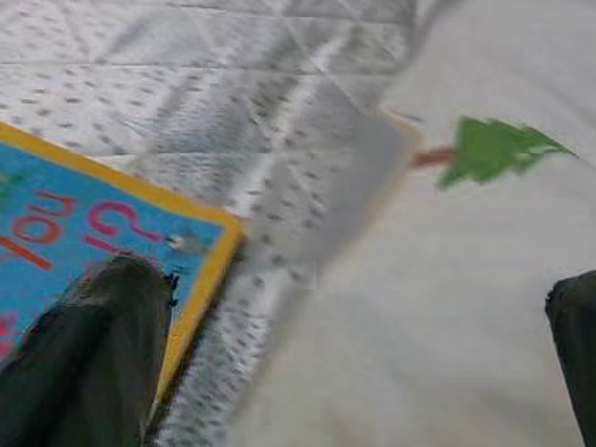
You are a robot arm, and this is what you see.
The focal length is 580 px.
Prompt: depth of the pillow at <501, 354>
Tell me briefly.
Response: Roughly 148 mm from the viewpoint.

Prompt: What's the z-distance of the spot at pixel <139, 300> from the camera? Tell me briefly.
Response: Its depth is about 85 mm.

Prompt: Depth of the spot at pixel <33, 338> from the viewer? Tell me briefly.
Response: Its depth is about 69 mm.

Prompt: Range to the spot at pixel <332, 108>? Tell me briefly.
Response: Approximately 464 mm.

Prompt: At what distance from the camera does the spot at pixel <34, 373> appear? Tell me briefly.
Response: Around 63 mm.

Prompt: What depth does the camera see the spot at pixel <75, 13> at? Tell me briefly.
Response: Somewhere near 461 mm.

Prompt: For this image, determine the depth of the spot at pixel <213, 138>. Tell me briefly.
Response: 390 mm, roughly.

